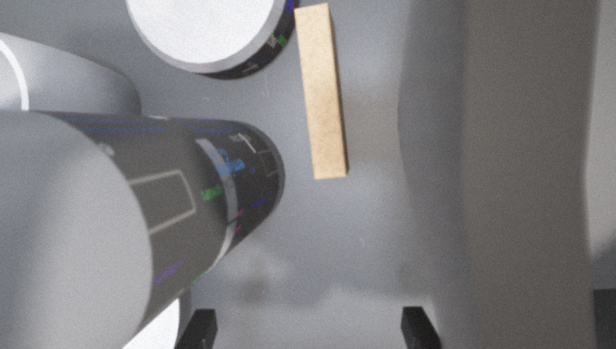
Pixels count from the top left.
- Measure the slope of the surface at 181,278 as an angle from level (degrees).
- approximately 90 deg
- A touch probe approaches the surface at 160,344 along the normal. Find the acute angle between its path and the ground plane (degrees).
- approximately 50 deg
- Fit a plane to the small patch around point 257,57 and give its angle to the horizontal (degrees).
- approximately 90 deg
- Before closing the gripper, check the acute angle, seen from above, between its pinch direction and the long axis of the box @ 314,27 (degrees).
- approximately 84 deg
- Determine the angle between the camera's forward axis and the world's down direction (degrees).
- approximately 13 deg
